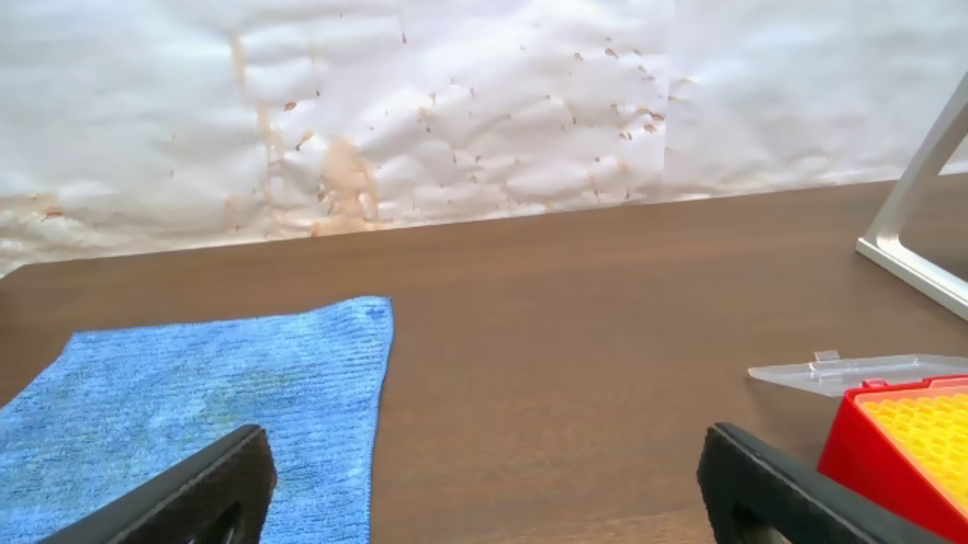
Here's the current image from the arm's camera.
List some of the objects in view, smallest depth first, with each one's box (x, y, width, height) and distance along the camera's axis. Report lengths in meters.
1. red and yellow box: [818, 375, 150, 167], 0.225 m
2. clear plastic lid: [749, 351, 219, 46], 0.341 m
3. blue towel: [0, 298, 393, 246], 0.369 m
4. white metal stand: [856, 74, 112, 246], 0.461 m

